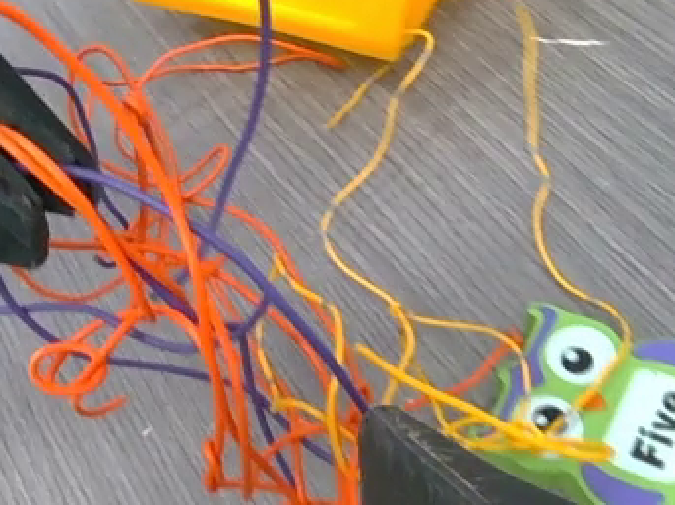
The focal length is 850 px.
<question>I'd like the distance from the camera to the surface at (451, 36).
(1) 216 mm (2) 342 mm</question>
<answer>2</answer>
<question>How far back from the lens is the surface at (24, 488)?
(1) 397 mm (2) 584 mm (3) 270 mm</question>
<answer>3</answer>
<question>When you look at this picture and think about how far things are from the camera, which would you say is nearer, the surface at (534, 309) or the surface at (406, 48)?
(1) the surface at (534, 309) (2) the surface at (406, 48)</question>
<answer>1</answer>
<question>In three-dimensional space, how far apart are the surface at (134, 20) and the surface at (534, 309)?
(1) 222 mm (2) 512 mm (3) 337 mm</question>
<answer>1</answer>
<question>Taking depth into account, what's the distance between the surface at (638, 458) and the surface at (323, 148)?
(1) 235 mm (2) 152 mm (3) 98 mm</question>
<answer>2</answer>
<question>Could you work out the distance between the surface at (451, 36) and the surface at (24, 488)?
(1) 393 mm (2) 677 mm (3) 228 mm</question>
<answer>3</answer>
<question>The surface at (134, 20) closer than 700 mm to the lens?
(1) Yes (2) No</question>
<answer>1</answer>
<question>Nearer to camera: the surface at (638, 458), or the surface at (323, 148)?
(1) the surface at (638, 458) (2) the surface at (323, 148)</question>
<answer>1</answer>
